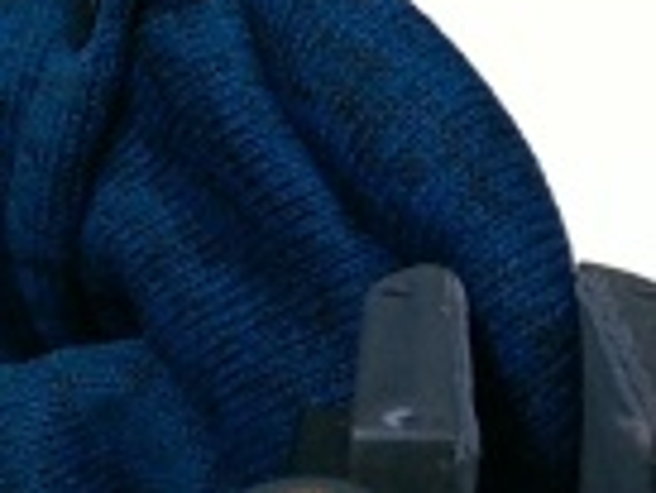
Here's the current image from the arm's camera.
Need the closer of the surface at <232, 198> and the surface at <26, 11> to the camera.
The surface at <232, 198>.

Using depth, how far is the knit @ <112, 179> from the surface at <88, 78>? I need it in cm.
1 centimetre.

What distance separates the knit @ <112, 179> from the camera? I need it in cm.
12 centimetres.

Is the surface at <481, 7> further back in the scene than the surface at <88, 78>? Return a boolean.
True

Could you estimate how far the surface at <304, 303> is from the camera? I need it in cm.
11 centimetres.

What's the distance to the surface at <112, 299> from the camera position? I need it in cm.
13 centimetres.

